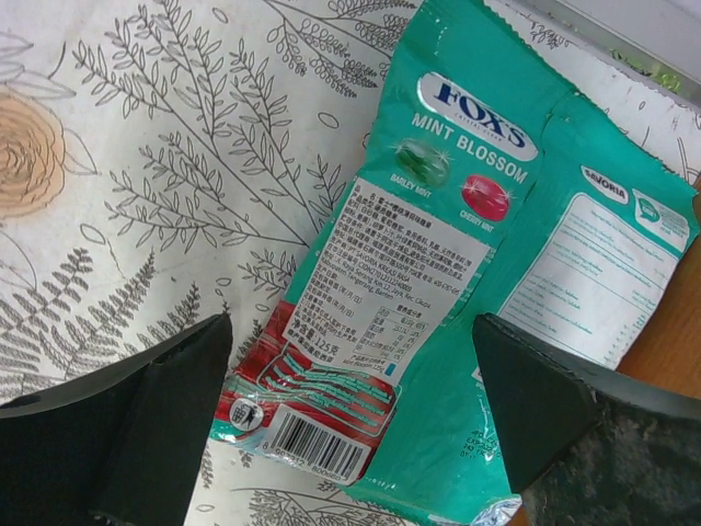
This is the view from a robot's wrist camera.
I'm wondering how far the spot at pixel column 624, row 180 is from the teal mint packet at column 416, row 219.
8.5 cm
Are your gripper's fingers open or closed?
Open, with a gap between them.
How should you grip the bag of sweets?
Gently, across its middle, without tearing it.
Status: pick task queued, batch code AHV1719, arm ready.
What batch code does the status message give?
The batch code is AHV1719.
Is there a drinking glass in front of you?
No, there is no drinking glass in view.
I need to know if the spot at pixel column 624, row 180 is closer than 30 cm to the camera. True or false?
True
